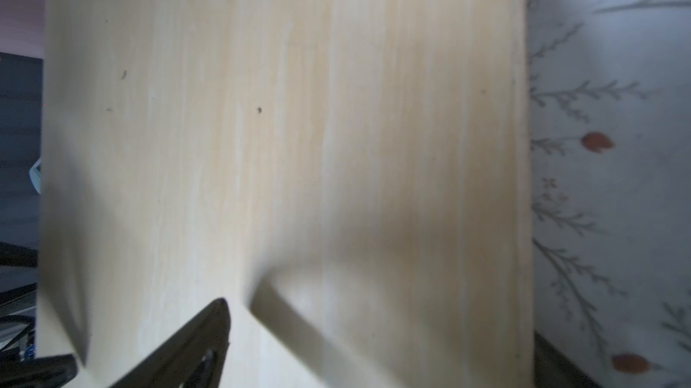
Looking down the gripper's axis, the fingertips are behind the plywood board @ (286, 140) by 3 centimeters.
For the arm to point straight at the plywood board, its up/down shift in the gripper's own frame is 5 centimeters up.
